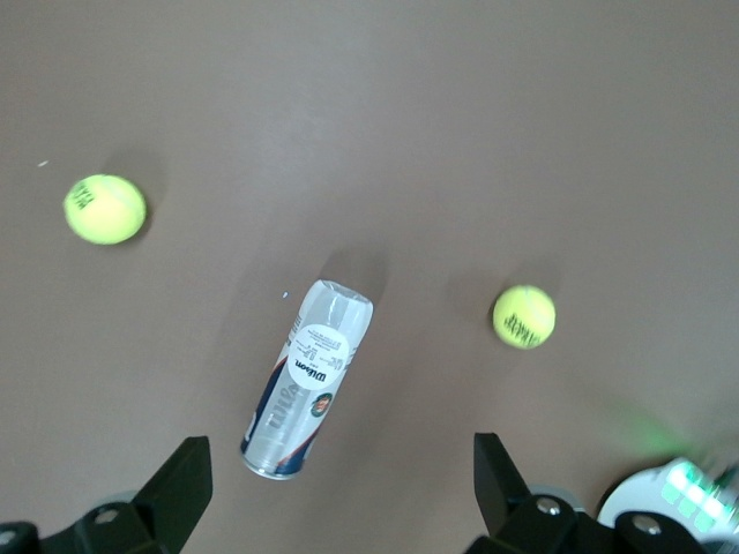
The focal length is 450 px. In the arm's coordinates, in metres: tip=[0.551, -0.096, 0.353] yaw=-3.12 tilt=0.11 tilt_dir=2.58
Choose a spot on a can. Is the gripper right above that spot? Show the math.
Can: pixel (335, 314)
Spot straight below the gripper: (332, 282)
Error right in the picture ~ 0.002 m
Error up in the picture ~ -0.028 m
Picture right, in the arm's axes = (cos(yaw), sin(yaw)) = (cos(-3.12), sin(-3.12)) = (-1.000, -0.022)
Picture up, in the arm's axes = (-sin(yaw), cos(yaw)) = (0.022, -1.000)
Move = error right * picture right + error up * picture up = 0.002 * (-1.000, -0.022) + (-0.028) * (0.022, -1.000) = (-0.003, 0.028) m
Goal = tip + move = (0.551, -0.096) + (-0.003, 0.028) = (0.548, -0.068) m
Distance to move = sqrt((-0.003)**2 + 0.028**2) = 0.028 m
Lined up (within 0.02 m)? 0.028 >= 0.02, so no
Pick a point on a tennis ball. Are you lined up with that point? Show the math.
Tennis ball: pixel (104, 207)
Spot straight below the gripper: (332, 282)
Error right in the picture ~ -0.213 m
Error up in the picture ~ 0.083 m
Picture right, in the arm's axes = (cos(yaw), sin(yaw)) = (cos(-3.12), sin(-3.12)) = (-1.000, -0.022)
Picture up, in the arm's axes = (-sin(yaw), cos(yaw)) = (0.022, -1.000)
Move = error right * picture right + error up * picture up = -0.213 * (-1.000, -0.022) + 0.083 * (0.022, -1.000) = (0.215, -0.078) m
Goal = tip + move = (0.551, -0.096) + (0.215, -0.078) = (0.766, -0.174) m
Distance to move = sqrt(0.215**2 + (-0.078)**2) = 0.229 m
Lined up (within 0.02 m)? 0.229 >= 0.02, so no
